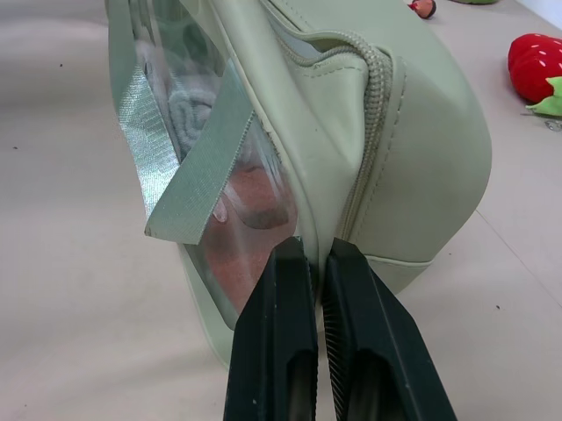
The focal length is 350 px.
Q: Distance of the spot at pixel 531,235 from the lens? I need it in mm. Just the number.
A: 259
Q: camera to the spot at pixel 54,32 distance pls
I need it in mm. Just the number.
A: 324
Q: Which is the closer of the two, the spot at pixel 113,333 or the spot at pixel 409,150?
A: spot at pixel 409,150
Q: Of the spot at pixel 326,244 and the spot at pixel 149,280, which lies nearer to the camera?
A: spot at pixel 326,244
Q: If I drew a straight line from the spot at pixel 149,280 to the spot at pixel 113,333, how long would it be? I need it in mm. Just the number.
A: 34
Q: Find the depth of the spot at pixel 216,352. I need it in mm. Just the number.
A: 183
